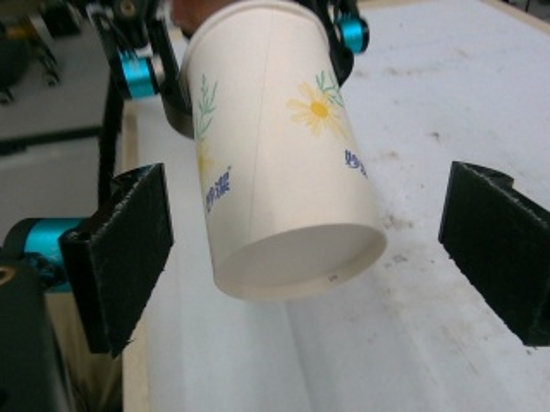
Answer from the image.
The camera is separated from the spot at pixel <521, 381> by 18.8 centimetres.
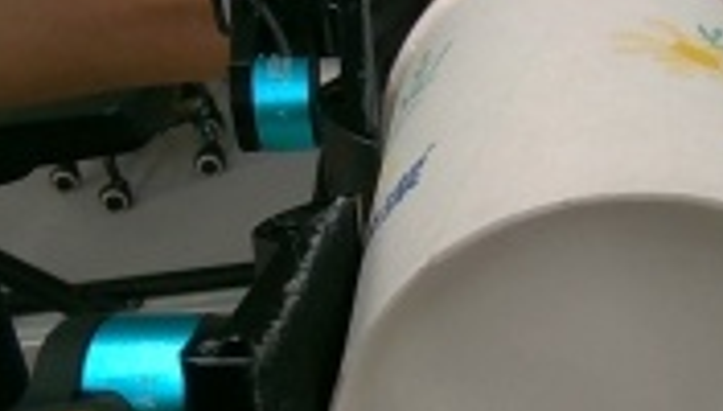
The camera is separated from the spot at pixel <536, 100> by 8.8 centimetres.
